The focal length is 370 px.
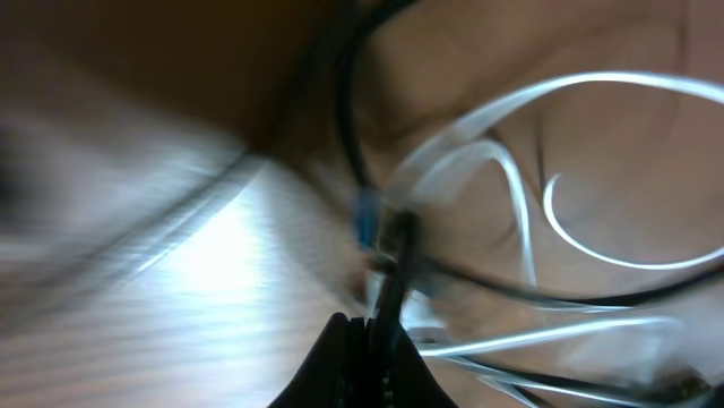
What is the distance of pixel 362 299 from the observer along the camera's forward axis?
6.15 inches

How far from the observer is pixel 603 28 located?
0.13m

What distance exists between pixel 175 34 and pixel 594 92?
0.15 meters

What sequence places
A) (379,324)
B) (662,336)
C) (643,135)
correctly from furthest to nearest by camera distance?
(662,336) → (643,135) → (379,324)

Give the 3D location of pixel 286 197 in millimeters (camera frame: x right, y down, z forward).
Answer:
(-25, -2, 119)

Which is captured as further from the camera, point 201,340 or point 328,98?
point 201,340

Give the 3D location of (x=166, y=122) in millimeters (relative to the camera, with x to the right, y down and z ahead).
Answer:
(-51, -21, 95)

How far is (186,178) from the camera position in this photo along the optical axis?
10.4 centimetres

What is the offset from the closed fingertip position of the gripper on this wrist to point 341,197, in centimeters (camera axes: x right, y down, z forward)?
(-0.7, -3.6, 3.1)

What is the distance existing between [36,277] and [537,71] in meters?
0.17

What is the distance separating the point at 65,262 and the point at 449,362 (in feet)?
0.61

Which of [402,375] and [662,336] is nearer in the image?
[402,375]

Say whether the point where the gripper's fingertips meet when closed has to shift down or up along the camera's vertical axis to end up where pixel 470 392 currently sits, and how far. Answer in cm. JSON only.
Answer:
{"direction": "down", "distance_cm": 9.1}

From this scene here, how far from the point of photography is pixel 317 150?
0.375ft

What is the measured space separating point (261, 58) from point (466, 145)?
0.08 meters

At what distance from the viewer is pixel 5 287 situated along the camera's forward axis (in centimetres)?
10.1

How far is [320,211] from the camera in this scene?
0.13 m

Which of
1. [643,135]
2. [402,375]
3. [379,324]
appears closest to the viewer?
[402,375]

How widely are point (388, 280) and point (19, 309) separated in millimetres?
121

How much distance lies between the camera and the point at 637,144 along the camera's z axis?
17.3cm

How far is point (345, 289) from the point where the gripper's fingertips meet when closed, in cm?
5.5

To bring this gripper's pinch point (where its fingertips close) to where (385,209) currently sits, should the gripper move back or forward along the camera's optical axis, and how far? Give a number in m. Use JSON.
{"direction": "forward", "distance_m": 0.041}

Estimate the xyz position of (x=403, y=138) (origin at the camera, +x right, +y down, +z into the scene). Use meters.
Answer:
(0.013, -0.022, 0.124)

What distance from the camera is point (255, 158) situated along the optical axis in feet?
0.35

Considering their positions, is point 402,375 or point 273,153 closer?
point 402,375

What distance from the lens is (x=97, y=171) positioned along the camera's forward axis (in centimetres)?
9.5

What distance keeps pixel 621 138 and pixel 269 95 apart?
0.518ft
